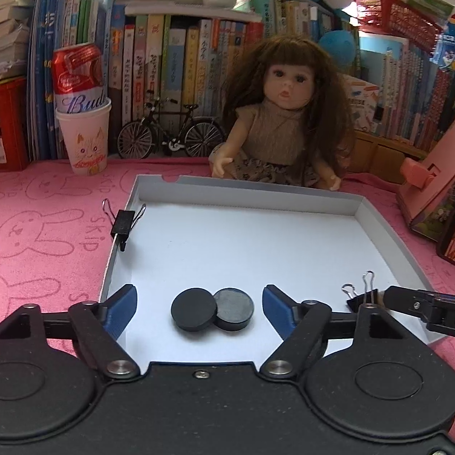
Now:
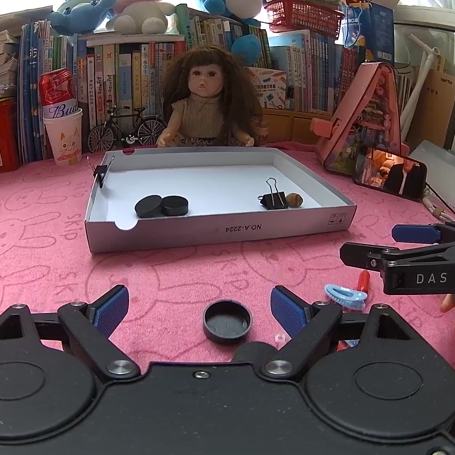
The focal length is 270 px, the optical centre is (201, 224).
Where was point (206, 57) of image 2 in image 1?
[297, 54]
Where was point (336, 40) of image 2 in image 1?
[431, 58]
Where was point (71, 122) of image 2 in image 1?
[93, 120]
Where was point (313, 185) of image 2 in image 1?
[408, 273]
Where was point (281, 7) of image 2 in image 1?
[377, 3]
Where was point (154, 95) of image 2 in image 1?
[212, 89]
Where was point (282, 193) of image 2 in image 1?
[375, 291]
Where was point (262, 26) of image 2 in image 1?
[352, 22]
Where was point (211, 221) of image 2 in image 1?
hidden
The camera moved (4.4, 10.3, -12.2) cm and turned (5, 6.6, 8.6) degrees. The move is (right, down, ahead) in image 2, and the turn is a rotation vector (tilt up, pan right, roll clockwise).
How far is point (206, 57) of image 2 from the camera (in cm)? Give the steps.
Match in image 1: (297, 54)
Lens distortion: too large to triangulate
Estimated depth: about 41.4 cm
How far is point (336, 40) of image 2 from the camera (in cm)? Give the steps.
Match in image 1: (431, 58)
Lens distortion: too large to triangulate
Estimated depth: about 59.3 cm
